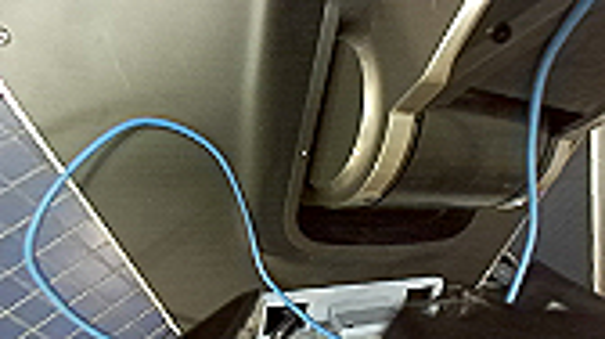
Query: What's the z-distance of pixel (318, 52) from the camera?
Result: About 20.4 centimetres.
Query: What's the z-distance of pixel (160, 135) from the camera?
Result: About 20.7 centimetres.
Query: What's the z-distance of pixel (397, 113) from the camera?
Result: About 17.6 centimetres.
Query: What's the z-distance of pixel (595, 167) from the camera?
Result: About 101.2 centimetres.
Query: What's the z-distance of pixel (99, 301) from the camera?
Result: About 55.9 centimetres.
